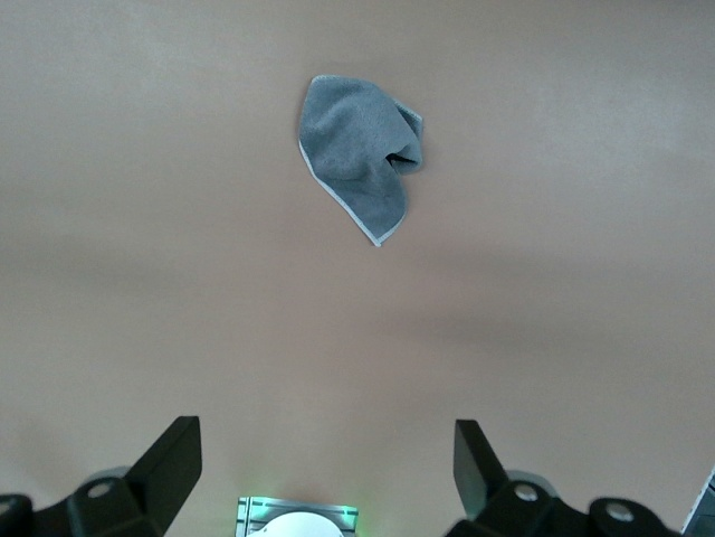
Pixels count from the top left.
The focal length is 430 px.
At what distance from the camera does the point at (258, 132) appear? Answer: 0.534 m.
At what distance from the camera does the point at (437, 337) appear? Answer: 0.627 m.
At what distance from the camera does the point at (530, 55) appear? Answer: 0.518 m.
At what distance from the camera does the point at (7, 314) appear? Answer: 0.591 m.
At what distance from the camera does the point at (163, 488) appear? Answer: 0.121 m.
